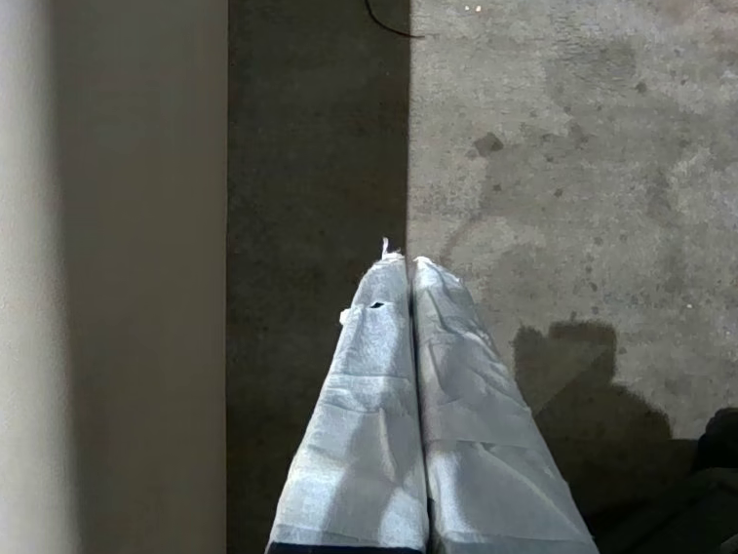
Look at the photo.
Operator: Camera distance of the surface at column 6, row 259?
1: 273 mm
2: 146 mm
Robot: 2
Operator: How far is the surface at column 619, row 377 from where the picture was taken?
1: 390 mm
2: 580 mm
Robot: 2
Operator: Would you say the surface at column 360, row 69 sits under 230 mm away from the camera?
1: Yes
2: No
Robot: 2
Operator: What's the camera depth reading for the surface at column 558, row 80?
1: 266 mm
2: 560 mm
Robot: 2
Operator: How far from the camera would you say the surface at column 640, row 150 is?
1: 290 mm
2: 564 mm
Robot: 2
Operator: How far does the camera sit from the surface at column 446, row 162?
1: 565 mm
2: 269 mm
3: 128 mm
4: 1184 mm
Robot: 1
